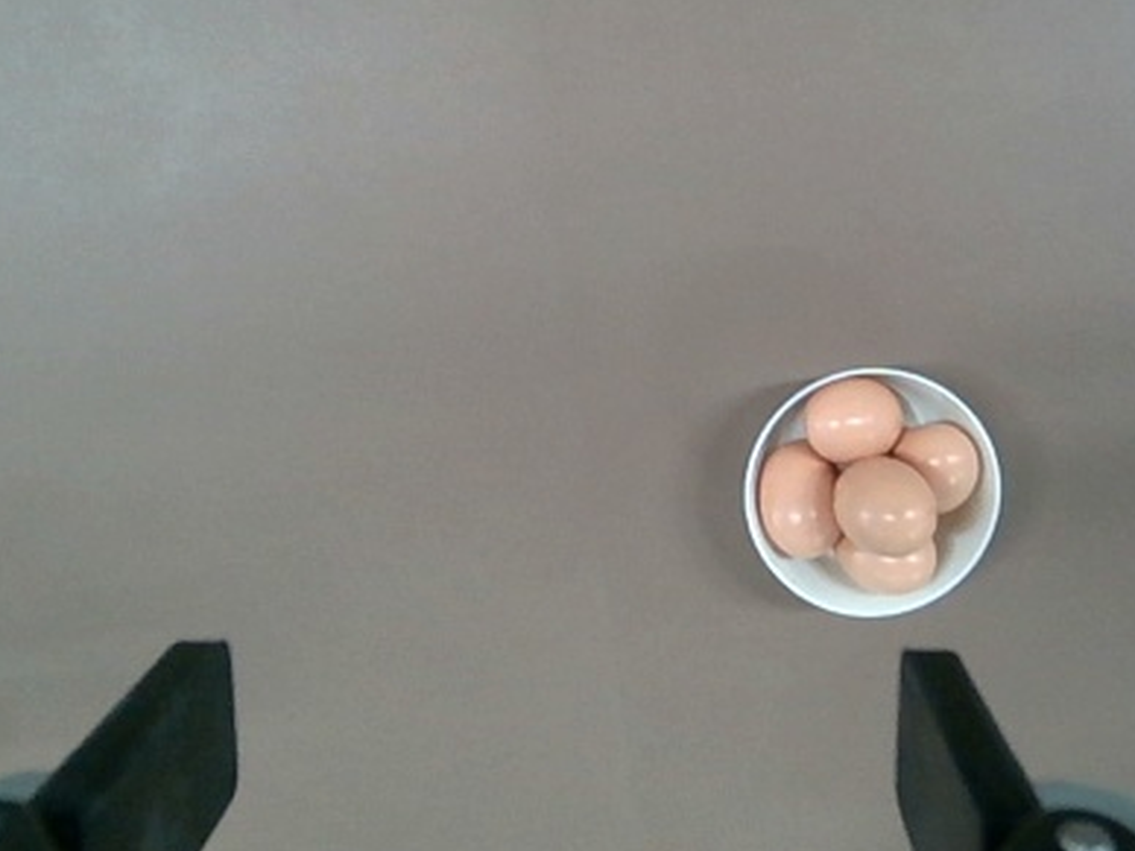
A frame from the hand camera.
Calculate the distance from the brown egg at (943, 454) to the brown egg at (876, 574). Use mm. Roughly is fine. 63
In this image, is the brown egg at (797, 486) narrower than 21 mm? no
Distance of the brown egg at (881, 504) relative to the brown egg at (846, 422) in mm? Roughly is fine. 42
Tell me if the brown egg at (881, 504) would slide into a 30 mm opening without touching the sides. no
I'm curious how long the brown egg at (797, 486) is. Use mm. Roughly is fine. 52
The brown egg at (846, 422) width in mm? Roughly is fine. 46
